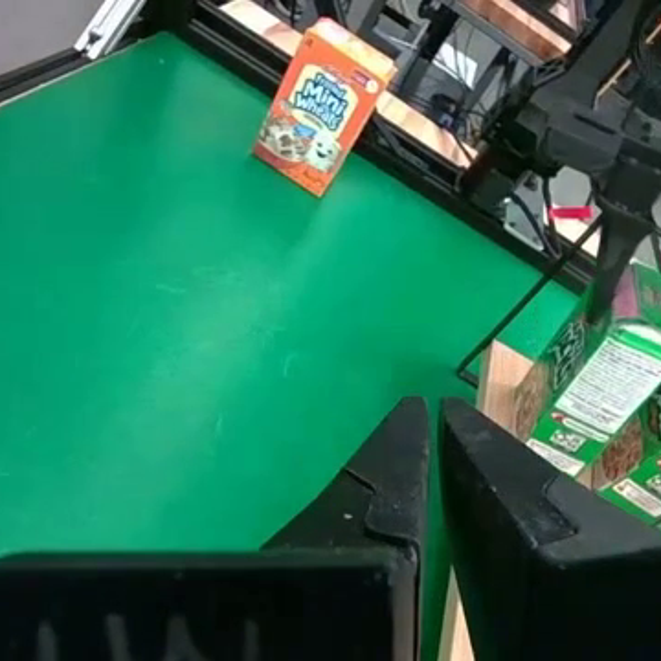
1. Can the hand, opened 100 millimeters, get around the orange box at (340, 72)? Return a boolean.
True
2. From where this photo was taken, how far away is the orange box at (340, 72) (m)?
0.466 meters.
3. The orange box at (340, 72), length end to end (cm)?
12.4 centimeters.
